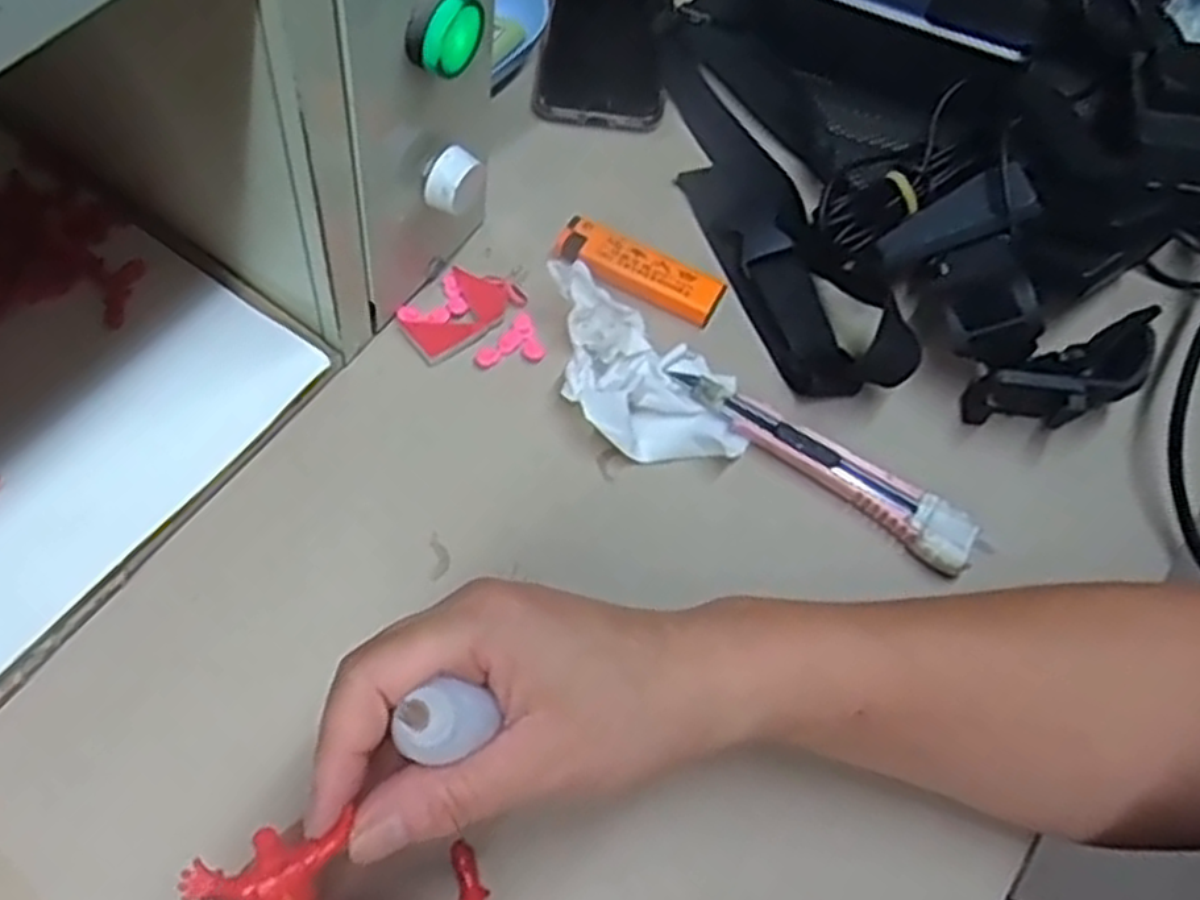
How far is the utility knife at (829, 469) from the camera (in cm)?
40.2
